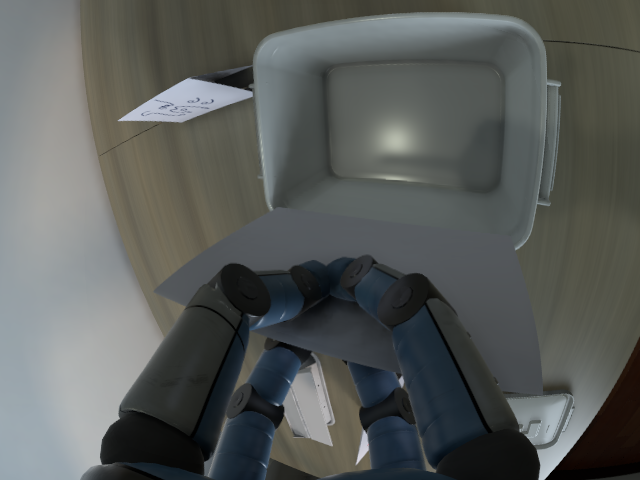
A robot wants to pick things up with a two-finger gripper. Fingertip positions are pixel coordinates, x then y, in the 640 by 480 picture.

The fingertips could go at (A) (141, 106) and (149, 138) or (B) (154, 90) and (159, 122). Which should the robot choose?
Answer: B

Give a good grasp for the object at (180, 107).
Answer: [[148, 92], [155, 126]]

